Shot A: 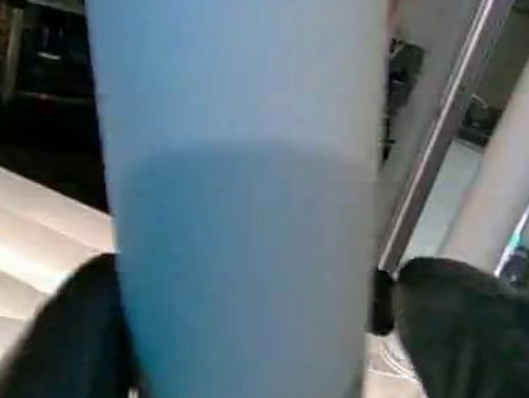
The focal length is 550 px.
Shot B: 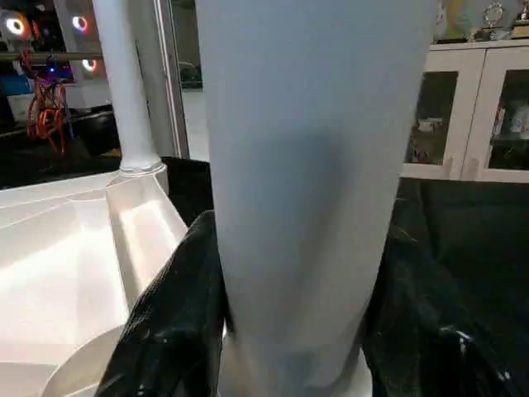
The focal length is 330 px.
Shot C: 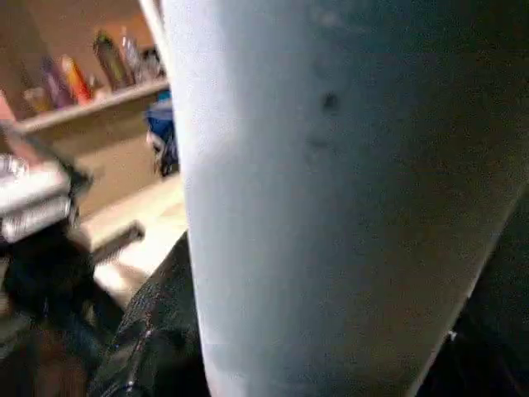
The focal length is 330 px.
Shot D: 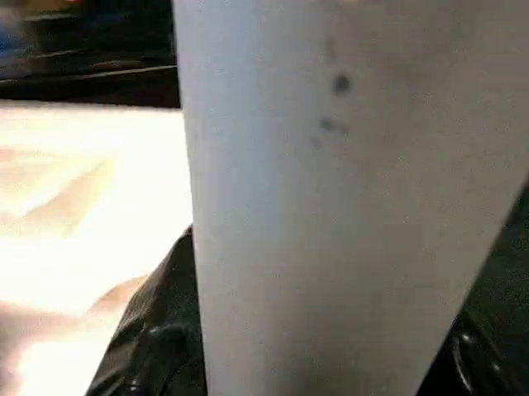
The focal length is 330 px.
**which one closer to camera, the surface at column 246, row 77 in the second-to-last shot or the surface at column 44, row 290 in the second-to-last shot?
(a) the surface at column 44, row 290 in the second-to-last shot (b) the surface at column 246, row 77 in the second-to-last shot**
(b)

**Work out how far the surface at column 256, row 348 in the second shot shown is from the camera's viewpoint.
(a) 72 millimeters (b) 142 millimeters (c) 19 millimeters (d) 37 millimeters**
(a)

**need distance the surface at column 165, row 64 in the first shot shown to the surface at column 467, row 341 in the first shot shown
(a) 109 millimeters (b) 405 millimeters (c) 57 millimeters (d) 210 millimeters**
(c)

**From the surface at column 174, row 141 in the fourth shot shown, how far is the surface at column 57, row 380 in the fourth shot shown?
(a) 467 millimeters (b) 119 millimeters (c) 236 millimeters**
(c)

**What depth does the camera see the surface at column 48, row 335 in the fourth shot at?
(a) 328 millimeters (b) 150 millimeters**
(b)

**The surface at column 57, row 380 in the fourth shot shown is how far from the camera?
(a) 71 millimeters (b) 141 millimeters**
(b)

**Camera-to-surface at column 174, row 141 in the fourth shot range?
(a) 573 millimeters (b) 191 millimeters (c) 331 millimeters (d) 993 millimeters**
(c)

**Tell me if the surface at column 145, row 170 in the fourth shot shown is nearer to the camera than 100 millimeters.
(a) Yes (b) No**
(b)

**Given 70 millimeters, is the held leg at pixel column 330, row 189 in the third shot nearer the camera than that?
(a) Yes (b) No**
(a)

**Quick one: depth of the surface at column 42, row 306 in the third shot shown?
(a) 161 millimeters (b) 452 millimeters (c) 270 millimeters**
(c)

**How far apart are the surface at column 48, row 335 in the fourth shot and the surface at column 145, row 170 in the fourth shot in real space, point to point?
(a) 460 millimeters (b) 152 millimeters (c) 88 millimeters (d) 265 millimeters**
(b)

